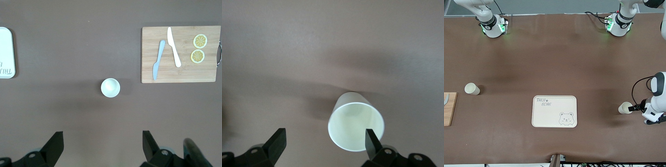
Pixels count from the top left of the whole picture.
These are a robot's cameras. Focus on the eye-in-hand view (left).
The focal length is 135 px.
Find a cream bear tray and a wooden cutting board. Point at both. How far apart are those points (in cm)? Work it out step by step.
Cream bear tray: pixel (7, 48), depth ~ 58.7 cm
Wooden cutting board: pixel (180, 75), depth ~ 59.9 cm
Difference across the image ~ 78.1 cm
Depth difference = 59.9 - 58.7 = 1.2 cm
Total distance = sqrt(difference across the image**2 + depth difference**2) = sqrt(78.1**2 + 1.2**2) = 78.1 cm
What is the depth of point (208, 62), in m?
0.592
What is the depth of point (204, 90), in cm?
61.9
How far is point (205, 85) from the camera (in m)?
0.615
